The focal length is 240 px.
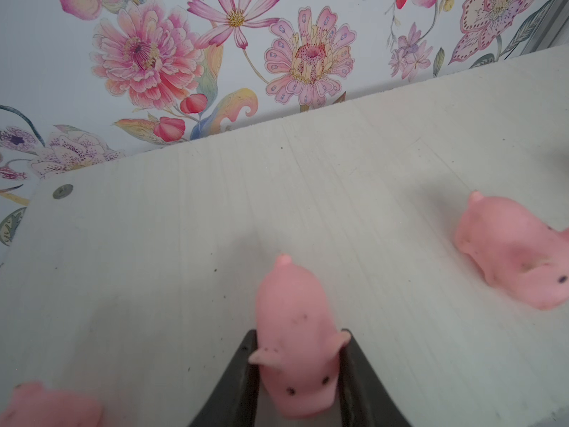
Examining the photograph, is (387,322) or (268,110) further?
(268,110)

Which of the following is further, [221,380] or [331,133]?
[331,133]

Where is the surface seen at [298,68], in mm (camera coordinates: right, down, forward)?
(22, -209, 362)

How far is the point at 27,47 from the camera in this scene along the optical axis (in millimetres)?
258

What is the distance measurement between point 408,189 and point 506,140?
8.4cm

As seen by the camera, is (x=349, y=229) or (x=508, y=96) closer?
(x=349, y=229)

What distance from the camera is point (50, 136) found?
32.4 centimetres

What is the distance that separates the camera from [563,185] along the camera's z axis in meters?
0.128

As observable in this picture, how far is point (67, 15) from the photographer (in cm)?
25.0

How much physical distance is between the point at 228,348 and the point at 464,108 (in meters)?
0.220

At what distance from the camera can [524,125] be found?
0.158m

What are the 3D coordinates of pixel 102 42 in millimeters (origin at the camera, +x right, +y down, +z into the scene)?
(-199, -177, 273)

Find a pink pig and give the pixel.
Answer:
(294, 295)

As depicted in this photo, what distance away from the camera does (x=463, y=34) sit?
0.402 meters

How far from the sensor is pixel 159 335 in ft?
0.370

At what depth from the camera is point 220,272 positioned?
12.5cm

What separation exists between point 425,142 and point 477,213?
0.243 ft

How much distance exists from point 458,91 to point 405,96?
0.146ft
